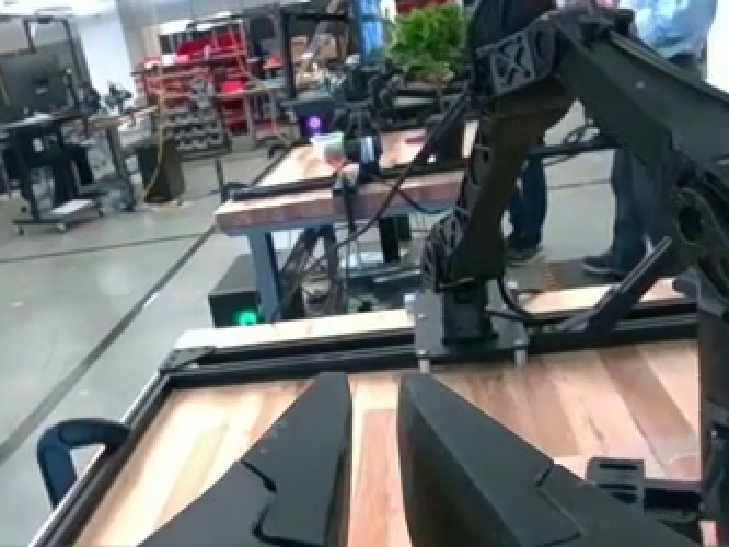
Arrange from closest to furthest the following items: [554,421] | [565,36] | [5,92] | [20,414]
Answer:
[565,36] → [554,421] → [20,414] → [5,92]

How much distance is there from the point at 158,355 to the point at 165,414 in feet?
7.926

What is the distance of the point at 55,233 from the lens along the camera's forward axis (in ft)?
17.031

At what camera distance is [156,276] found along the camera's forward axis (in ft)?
13.642

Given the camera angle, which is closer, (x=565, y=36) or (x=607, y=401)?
(x=565, y=36)

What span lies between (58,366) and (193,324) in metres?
0.642

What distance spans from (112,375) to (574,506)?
311.8 cm

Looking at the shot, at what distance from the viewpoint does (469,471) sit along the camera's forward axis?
74 millimetres

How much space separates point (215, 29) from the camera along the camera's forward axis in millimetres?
5056

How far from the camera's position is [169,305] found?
3.645m

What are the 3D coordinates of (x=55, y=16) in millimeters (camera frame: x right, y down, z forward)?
(-2195, -1824, 4909)

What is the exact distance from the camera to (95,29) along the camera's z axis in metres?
5.024

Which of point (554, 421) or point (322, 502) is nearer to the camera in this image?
point (322, 502)

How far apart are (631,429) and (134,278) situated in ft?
12.735

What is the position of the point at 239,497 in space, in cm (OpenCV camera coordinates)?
(-1.2, 2.1, 6.6)

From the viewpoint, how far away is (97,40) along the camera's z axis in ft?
16.562

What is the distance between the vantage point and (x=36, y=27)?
4934 millimetres

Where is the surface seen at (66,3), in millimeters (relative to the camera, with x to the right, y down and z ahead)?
(-2107, -1908, 4893)

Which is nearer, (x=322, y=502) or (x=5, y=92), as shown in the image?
(x=322, y=502)

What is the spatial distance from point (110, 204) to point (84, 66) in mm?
1093

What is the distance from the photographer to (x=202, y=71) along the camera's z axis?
5.109 meters

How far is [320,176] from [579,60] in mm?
1486

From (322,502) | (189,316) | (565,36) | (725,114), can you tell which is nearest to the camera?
(322,502)
